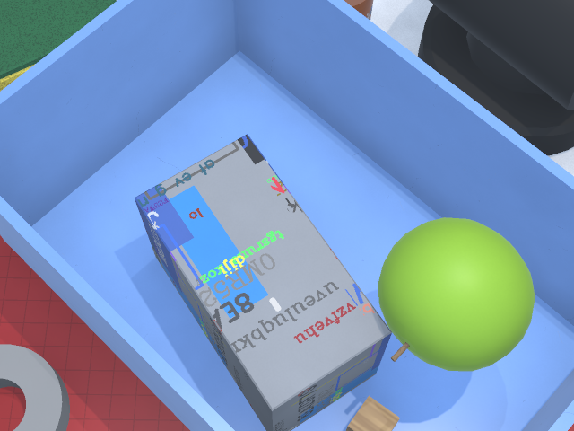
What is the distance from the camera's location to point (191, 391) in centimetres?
36.9

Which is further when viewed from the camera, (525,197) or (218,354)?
(218,354)

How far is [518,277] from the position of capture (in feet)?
1.261

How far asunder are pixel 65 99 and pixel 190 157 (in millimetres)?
104

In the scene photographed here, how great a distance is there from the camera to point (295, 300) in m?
0.421

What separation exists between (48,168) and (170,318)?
11.1 centimetres

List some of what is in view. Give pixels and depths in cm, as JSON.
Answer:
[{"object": "box", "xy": [263, 285], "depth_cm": 42.5}]

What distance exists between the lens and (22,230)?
39.9cm

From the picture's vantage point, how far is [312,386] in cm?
40.9

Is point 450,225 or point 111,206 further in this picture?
point 111,206

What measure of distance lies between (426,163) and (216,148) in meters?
0.135

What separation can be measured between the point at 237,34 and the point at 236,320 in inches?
8.71

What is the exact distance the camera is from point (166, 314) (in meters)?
0.505

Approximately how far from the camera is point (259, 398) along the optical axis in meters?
0.418

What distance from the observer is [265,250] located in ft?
1.417

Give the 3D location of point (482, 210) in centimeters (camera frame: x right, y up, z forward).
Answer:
(10.9, 0.3, 48.8)

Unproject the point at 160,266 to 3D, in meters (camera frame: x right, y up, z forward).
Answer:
(-0.075, -0.030, 0.517)

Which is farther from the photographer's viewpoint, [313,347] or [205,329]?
[205,329]
